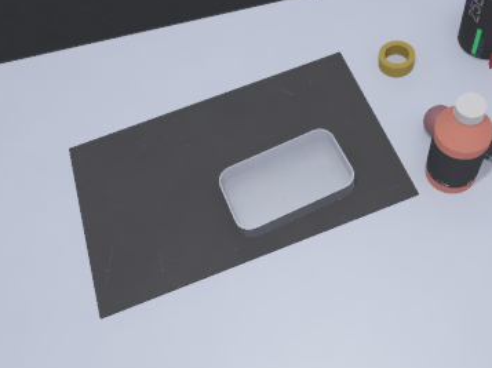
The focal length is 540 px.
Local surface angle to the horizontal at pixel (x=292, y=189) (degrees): 0
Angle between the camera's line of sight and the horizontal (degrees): 61
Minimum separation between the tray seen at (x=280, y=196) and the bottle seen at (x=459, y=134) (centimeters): 8.6
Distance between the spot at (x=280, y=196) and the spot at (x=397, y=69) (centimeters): 23.0
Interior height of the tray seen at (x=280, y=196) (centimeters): 2.2
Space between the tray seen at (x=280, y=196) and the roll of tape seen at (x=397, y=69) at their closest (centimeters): 12.9
